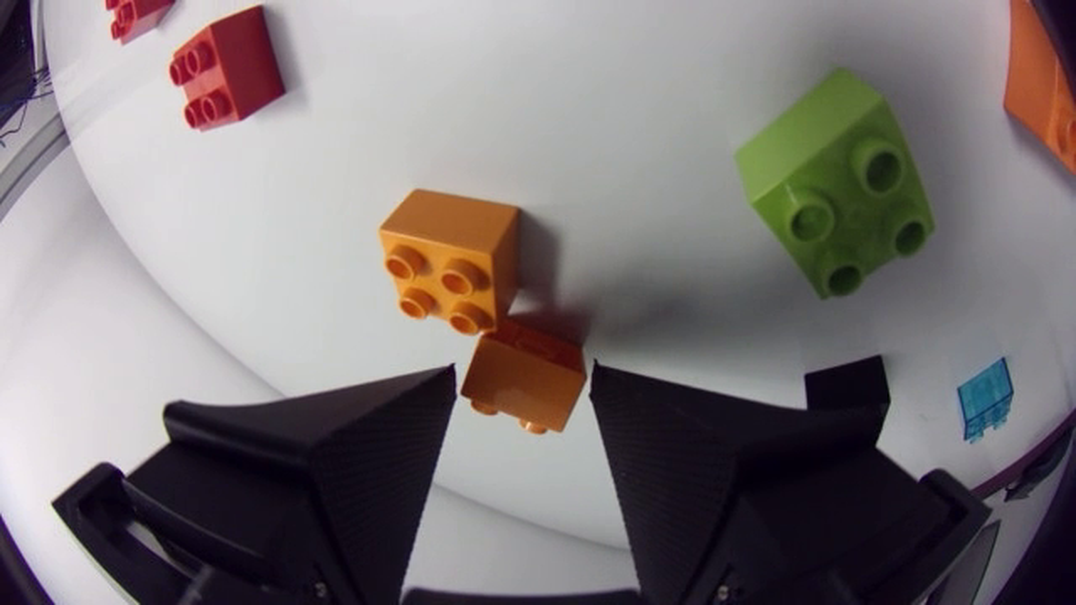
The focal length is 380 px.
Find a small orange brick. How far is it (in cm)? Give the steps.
Pixel: (525, 385)
Edges: (473, 355), (578, 396)
Span in the image = sqrt((578 - 473)**2 + (396 - 355)**2) = 113 px
True span ~ 3.8 cm
Depth = focal length * true span / span in the image = 380 * 3.8 / 113 = 12.8 cm
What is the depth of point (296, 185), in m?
0.119
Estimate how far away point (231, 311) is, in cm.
27.2
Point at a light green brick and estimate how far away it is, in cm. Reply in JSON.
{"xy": [836, 182], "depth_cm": 4.4}
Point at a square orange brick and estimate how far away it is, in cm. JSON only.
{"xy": [449, 257], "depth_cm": 8.9}
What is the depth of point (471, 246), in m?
0.086
